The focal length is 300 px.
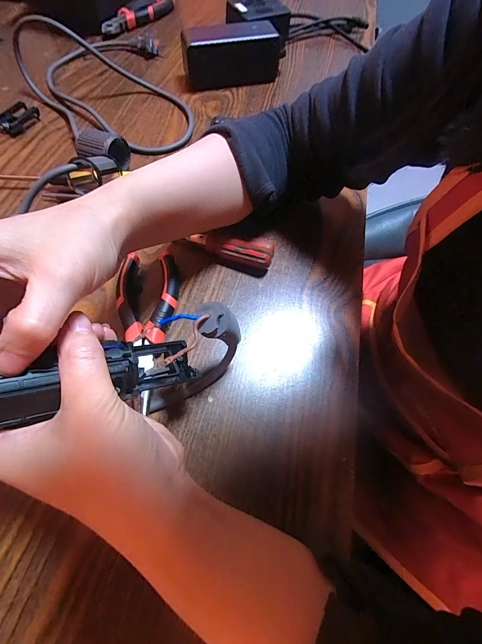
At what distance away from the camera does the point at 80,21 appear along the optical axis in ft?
1.839

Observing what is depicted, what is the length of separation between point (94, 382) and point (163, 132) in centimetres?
36.6

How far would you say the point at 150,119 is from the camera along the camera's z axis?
0.389m

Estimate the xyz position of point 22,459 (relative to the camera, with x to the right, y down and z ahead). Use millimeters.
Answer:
(-93, 58, 127)

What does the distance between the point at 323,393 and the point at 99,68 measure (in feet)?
1.749

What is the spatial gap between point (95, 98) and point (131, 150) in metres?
0.135

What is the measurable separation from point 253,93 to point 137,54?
0.201 m

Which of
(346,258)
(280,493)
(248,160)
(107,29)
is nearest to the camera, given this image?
(280,493)

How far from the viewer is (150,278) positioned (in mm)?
283

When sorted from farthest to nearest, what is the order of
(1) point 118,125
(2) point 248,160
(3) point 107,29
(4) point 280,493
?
(3) point 107,29 → (1) point 118,125 → (2) point 248,160 → (4) point 280,493

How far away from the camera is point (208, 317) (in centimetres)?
18.0

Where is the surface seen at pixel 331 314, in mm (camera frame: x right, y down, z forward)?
(82, -6, 276)

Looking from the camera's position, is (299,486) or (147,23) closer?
(299,486)

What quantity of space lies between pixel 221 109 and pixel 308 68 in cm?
17.5

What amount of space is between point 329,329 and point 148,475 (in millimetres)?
190

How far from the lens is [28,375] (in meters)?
0.132

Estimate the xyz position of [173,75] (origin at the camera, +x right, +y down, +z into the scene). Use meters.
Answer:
(-0.099, -0.365, 0.437)

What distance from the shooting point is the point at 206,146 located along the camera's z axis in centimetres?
23.5

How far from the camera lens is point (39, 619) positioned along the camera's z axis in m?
0.175

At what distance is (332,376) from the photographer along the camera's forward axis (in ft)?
0.817

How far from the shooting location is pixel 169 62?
0.450 metres

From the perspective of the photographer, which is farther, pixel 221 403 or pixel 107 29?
pixel 107 29

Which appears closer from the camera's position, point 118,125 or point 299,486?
point 299,486
